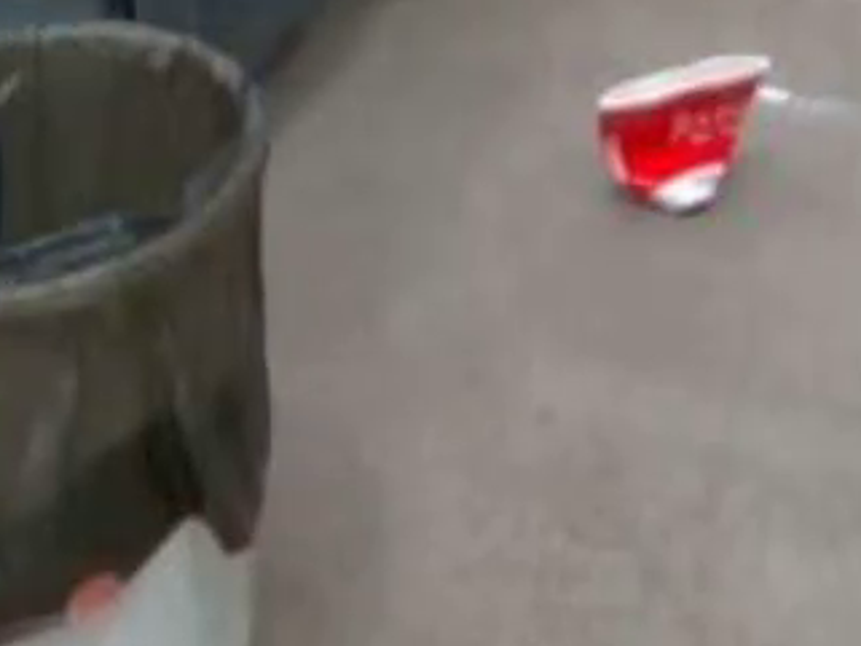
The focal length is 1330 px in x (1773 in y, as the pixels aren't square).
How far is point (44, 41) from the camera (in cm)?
75.8
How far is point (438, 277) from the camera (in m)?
1.04
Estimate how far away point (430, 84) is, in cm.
127.2
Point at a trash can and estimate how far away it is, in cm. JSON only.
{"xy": [76, 615], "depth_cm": 61.5}
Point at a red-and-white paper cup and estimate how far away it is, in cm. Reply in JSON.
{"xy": [677, 119], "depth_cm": 108.2}
